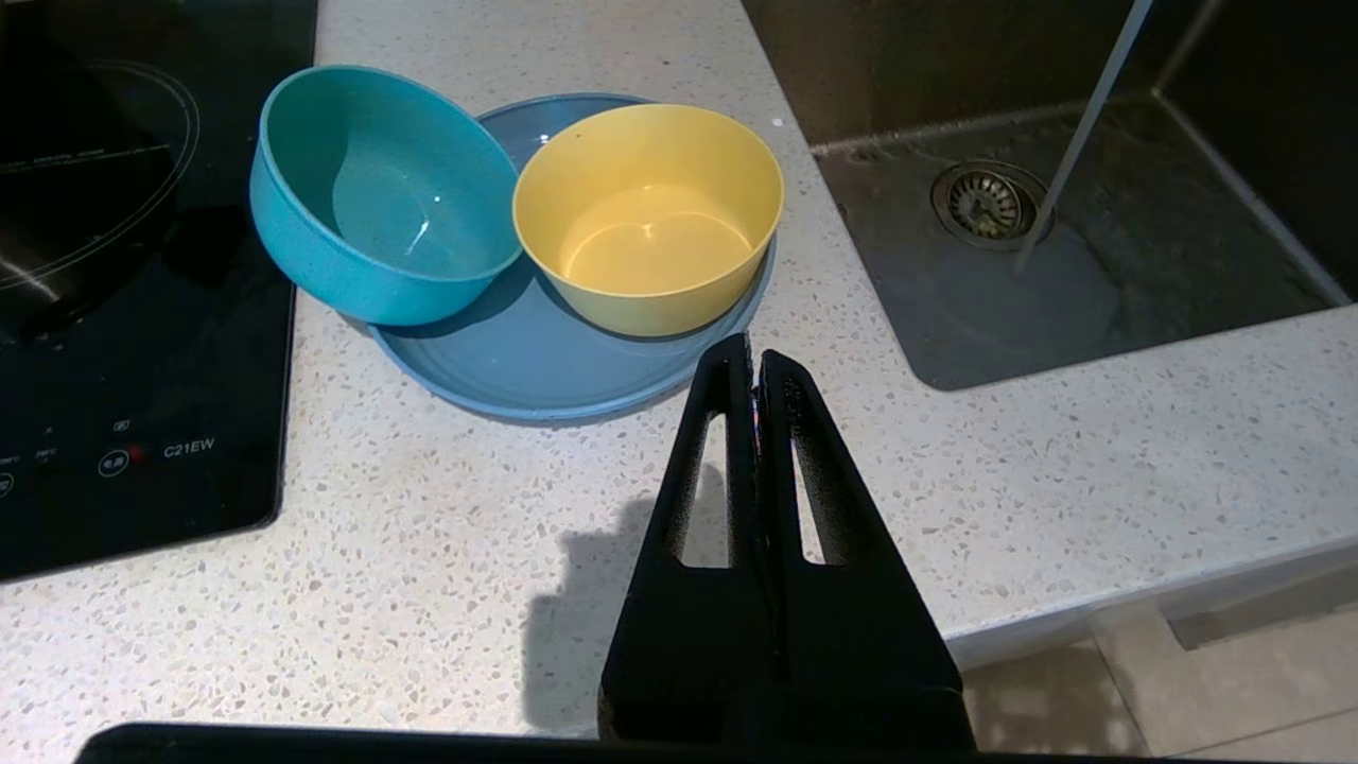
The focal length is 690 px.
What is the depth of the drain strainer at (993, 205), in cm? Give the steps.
True span ~ 9.1 cm
Opposite edges: (934, 181), (1032, 221)
Span in pixels = sqrt((1032 - 934)**2 + (221 - 181)**2) = 106 px
Depth = focal length * true span / span in pixels = 690 * 9.1 / 106 = 59.2 cm
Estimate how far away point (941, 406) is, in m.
0.312
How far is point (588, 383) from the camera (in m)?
0.311
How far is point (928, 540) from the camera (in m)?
0.284
